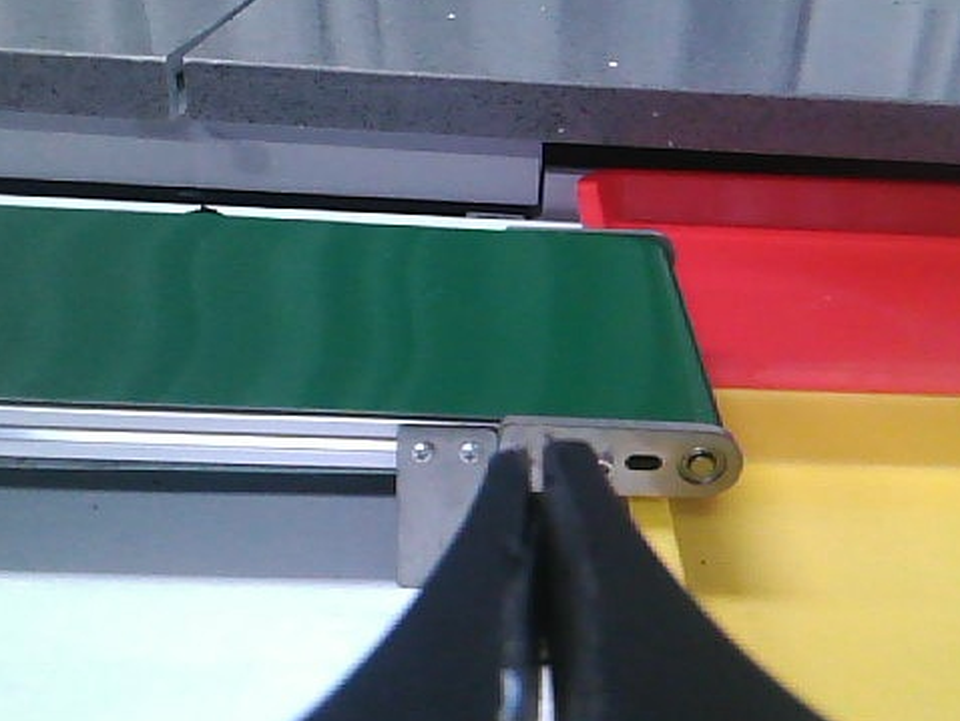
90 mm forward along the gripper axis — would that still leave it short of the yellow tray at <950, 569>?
Yes.
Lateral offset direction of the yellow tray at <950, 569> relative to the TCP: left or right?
right
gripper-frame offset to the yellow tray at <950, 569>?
Right: 150 mm, then down: 167 mm, then forward: 206 mm.
